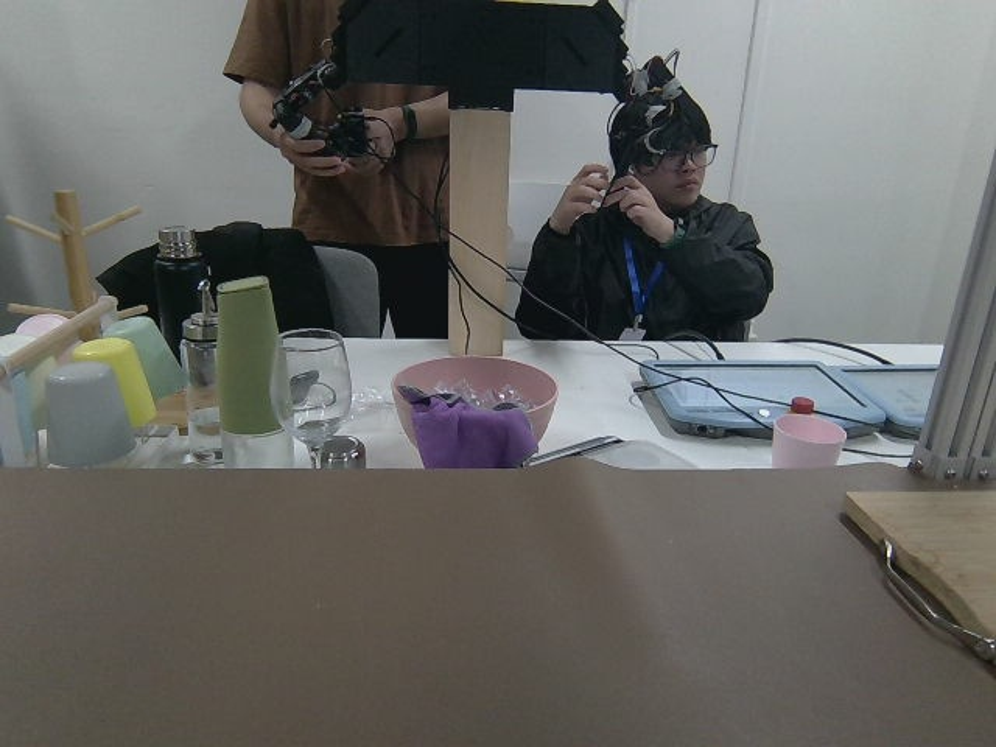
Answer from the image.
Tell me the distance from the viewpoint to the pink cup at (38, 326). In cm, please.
77.6 cm
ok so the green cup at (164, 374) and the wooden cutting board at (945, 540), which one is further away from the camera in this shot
the green cup
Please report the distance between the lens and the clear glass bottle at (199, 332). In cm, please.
79.7 cm
